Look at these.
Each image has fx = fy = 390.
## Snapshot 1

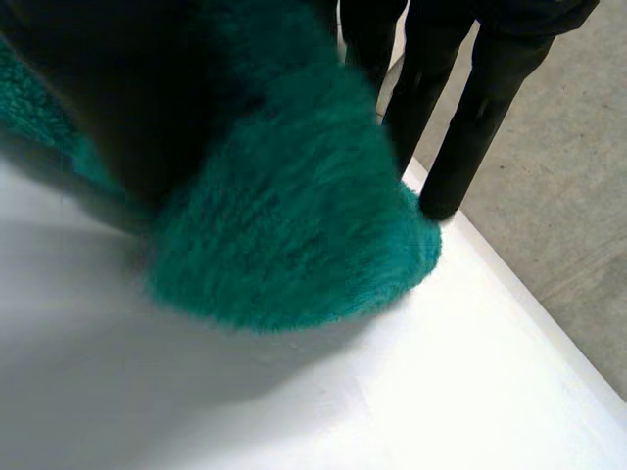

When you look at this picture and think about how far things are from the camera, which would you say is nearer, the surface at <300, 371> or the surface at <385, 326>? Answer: surface at <300, 371>
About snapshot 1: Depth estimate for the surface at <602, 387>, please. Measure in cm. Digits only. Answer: 46.7
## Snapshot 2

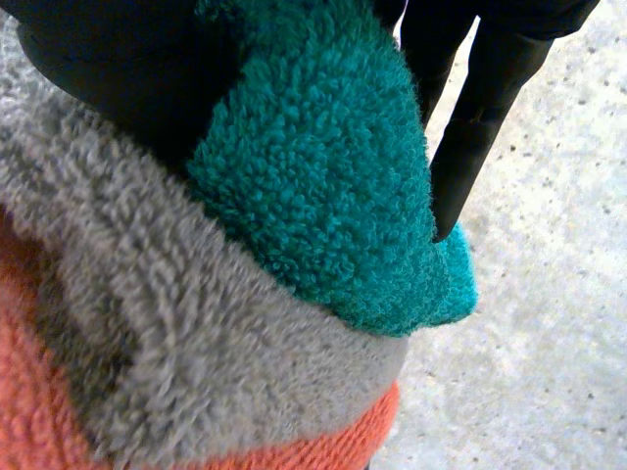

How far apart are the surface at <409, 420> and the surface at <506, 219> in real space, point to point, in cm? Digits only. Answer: 28.4
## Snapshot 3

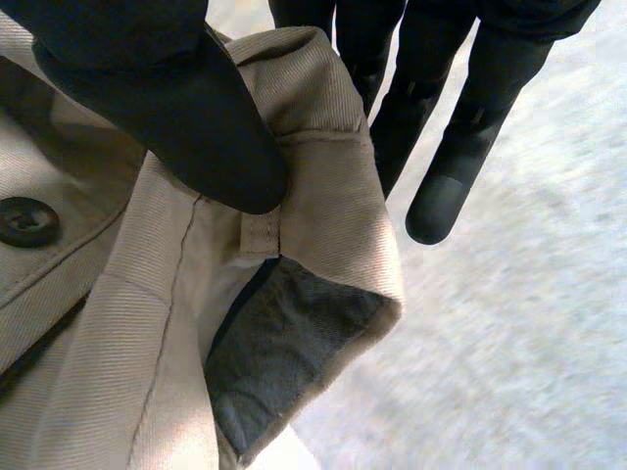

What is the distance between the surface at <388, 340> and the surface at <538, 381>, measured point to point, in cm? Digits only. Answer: 22.7
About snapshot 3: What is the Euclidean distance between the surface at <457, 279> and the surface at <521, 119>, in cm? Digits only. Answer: 26.7
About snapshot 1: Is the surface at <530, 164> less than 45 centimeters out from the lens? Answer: no
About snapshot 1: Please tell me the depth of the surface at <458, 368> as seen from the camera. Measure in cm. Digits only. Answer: 21.7
